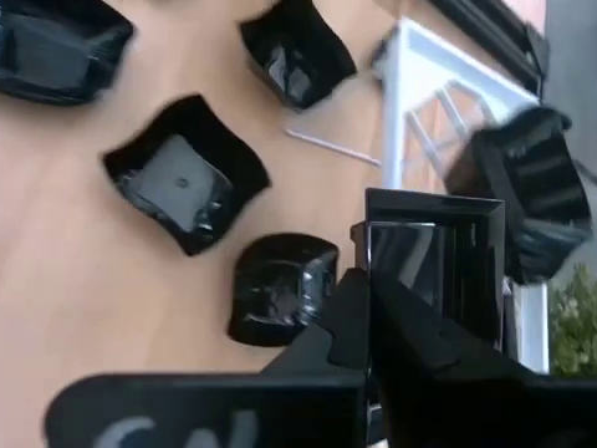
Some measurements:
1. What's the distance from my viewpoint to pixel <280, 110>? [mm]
364
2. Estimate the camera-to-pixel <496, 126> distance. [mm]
233
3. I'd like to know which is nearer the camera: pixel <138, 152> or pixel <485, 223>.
pixel <485, 223>
